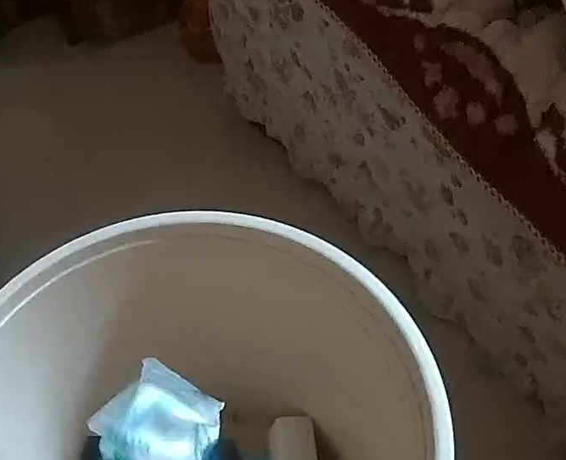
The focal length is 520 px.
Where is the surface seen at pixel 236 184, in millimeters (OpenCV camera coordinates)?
(-75, -74, 853)

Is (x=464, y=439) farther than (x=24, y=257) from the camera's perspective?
No

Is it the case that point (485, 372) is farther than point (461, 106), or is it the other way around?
point (485, 372)

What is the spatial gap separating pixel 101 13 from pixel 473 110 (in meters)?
1.088

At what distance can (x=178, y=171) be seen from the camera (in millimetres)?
887

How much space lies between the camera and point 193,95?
1.038 metres

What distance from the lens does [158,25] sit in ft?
4.239

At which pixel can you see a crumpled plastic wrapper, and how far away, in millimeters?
(159,429), 104 millimeters

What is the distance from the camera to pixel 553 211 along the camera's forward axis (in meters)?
0.354

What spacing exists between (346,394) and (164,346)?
0.132m

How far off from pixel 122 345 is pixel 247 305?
0.308ft

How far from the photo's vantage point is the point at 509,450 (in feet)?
1.765

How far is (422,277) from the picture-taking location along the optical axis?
2.107 ft

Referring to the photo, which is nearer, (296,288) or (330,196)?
(296,288)

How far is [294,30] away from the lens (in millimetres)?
609

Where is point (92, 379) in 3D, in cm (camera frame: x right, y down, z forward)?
(-13.4, 10.6, 34.1)

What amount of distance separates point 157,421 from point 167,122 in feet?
3.061

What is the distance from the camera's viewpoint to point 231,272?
308 millimetres
